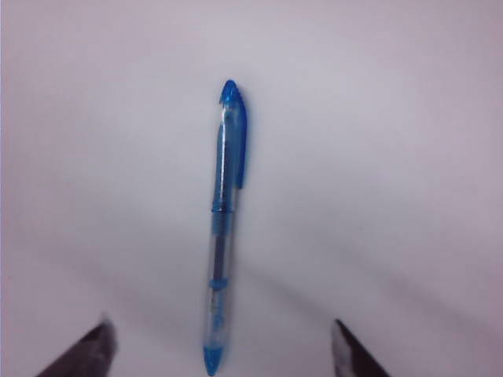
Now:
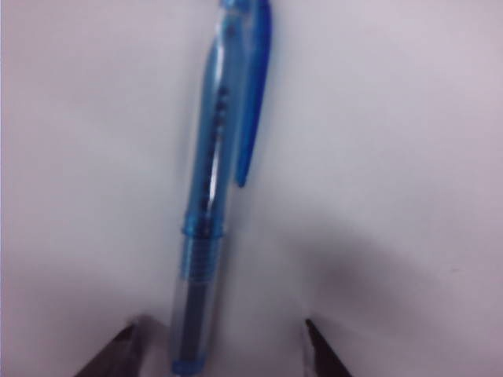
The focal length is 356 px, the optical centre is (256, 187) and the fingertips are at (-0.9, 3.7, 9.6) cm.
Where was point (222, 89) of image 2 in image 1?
[225, 142]
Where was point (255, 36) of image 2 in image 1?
[239, 119]
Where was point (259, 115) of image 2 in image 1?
[245, 154]
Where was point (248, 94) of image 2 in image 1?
[239, 145]
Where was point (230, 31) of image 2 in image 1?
[228, 117]
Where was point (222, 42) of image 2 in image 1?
[224, 122]
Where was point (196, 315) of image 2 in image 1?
[220, 256]
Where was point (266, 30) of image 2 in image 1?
[244, 116]
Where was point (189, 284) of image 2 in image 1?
[215, 237]
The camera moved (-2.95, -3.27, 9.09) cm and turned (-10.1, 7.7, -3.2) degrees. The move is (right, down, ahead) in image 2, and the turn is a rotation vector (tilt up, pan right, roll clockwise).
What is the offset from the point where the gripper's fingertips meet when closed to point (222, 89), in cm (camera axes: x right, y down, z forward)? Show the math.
Same point in image 1: (225, 142)
Lens distortion: small
Without the rotation = (225, 142) rotated by (10.1, -7.7, 3.2) degrees = (178, 71)
Disparity in x = 178 - 222 = -44 px
Pixels from centre = 178 - 256 = -78 px
Depth = (focal length * move right - pixels from centre * move ahead) / disparity = (356 * (-2.95) - (-78) * 9.09) / (-44) = (-1050.2 - (-709.02)) / (-44) = -341.18 / (-44) = 7.8 cm
Right of the camera = (x - centre x) * depth / focal length = (222 - 256) * 7.8 / 356 = -0.7 cm
Down from the camera = (y - centre y) * depth / focal length = (89 - 187) * 7.8 / 356 = -2.1 cm
Offset = (right, down, depth) - fingertips = (-0.7, -2.1, 7.8) - (-0.9, 3.7, 9.6) = (0.2, -5.8, -1.8) cm
Would closing now pinch that exact spot? no
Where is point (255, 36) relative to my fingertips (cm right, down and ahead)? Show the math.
Same point in image 1: (239, 119)
Lens distortion: small
Without the rotation = (239, 119) rotated by (10.1, -7.7, 3.2) degrees = (194, 47)
Disparity in x = 194 - 255 = -61 px
Pixels from centre = 194 - 256 = -62 px
Depth = (focal length * move right - pixels from centre * move ahead) / disparity = (356 * (-2.95) - (-62) * 9.09) / (-61) = (-1050.2 - (-563.58)) / (-61) = -486.62 / (-61) = 8.0 cm
Right of the camera = (x - centre x) * depth / focal length = (255 - 256) * 8.0 / 356 = 0.0 cm
Down from the camera = (y - centre y) * depth / focal length = (36 - 187) * 8.0 / 356 = -3.4 cm
Offset = (right, down, depth) - fingertips = (0.0, -3.4, 8.0) - (-0.9, 3.7, 9.6) = (0.9, -7.1, -1.6) cm
Would closing now pinch that exact spot? no
